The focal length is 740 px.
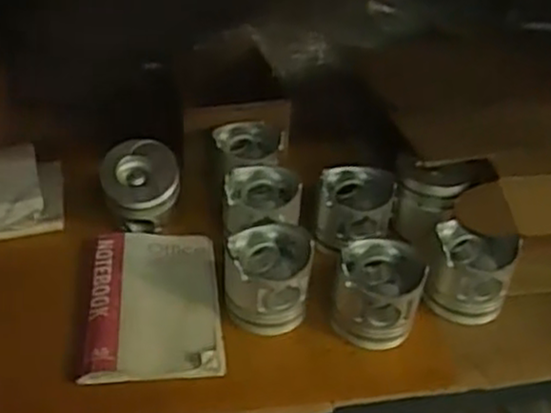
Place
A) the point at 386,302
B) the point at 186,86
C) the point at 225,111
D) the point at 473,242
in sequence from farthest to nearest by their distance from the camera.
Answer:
the point at 186,86 → the point at 225,111 → the point at 473,242 → the point at 386,302

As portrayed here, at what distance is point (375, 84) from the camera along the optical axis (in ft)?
3.419

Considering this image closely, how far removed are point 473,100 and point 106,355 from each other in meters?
0.600

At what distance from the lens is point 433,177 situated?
35.11 inches

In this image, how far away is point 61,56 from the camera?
1.032 metres

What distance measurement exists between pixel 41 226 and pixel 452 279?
0.472 metres

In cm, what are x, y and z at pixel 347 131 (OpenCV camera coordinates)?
(10.7, -11.1, 110.9)

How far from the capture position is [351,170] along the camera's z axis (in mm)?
897

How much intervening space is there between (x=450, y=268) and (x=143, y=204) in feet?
1.133

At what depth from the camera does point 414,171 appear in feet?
2.996

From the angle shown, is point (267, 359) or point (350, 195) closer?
point (267, 359)

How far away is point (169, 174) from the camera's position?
2.870 feet

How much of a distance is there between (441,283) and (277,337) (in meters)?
0.185

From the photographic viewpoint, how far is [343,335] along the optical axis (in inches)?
30.64

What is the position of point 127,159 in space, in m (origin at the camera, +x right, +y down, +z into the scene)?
(-0.170, -0.054, 0.844)

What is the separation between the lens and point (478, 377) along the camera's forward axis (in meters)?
0.773

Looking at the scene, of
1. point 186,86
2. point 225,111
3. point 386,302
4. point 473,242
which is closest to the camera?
point 386,302

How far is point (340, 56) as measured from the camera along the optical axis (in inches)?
48.04

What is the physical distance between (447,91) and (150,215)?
457 millimetres

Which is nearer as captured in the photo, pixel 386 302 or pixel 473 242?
pixel 386 302

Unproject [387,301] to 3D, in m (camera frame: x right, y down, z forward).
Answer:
(0.111, 0.094, 0.741)

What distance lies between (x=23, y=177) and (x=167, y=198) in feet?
0.677

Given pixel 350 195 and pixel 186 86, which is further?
pixel 186 86
